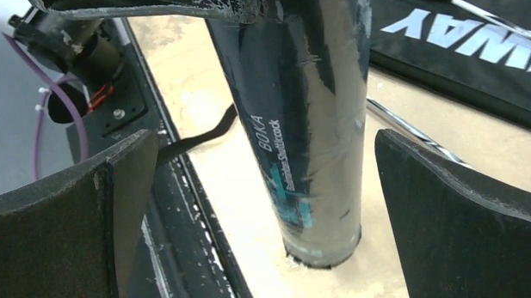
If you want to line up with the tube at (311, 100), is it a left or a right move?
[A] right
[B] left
A
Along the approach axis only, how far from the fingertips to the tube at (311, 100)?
0.009 m
